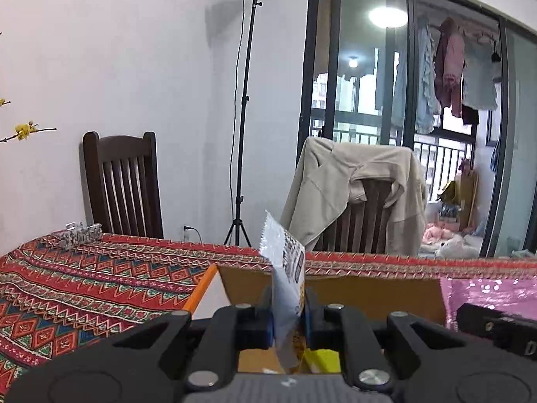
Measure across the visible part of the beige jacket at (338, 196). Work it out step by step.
True span ~ 53.7 cm
Edge pixels: (289, 191), (425, 206)
Span in pixels = sqrt((425 - 289)**2 + (206 - 191)**2) = 137 px
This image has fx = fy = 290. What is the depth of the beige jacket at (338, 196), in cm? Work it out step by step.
Distance = focal length * true span / span in pixels = 290 * 53.7 / 137 = 113.7 cm
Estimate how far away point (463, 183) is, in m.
3.440
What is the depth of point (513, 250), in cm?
213.2
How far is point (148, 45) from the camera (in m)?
0.854
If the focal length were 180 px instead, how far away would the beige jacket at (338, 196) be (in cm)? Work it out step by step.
Distance = focal length * true span / span in pixels = 180 * 53.7 / 137 = 70.6 cm
